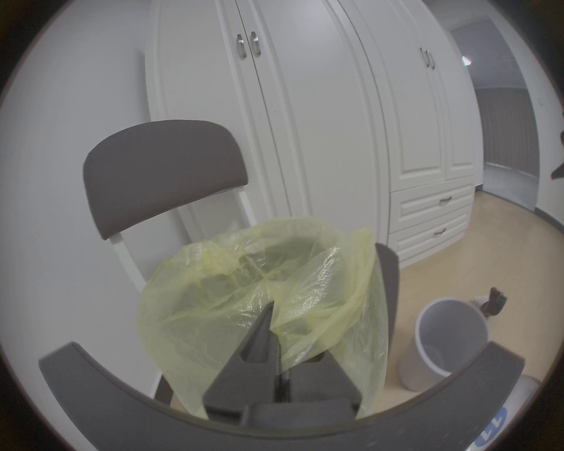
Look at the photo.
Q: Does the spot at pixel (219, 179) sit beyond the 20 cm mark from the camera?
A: Yes.
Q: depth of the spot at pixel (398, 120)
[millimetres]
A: I'd say 403 mm.
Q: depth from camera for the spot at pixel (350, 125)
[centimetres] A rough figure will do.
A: The spot at pixel (350, 125) sits about 42 cm away.
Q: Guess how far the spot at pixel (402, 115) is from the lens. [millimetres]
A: Close to 393 mm.
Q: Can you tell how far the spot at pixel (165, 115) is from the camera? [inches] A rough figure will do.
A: 14 in or so.
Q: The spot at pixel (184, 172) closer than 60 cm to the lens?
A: Yes.
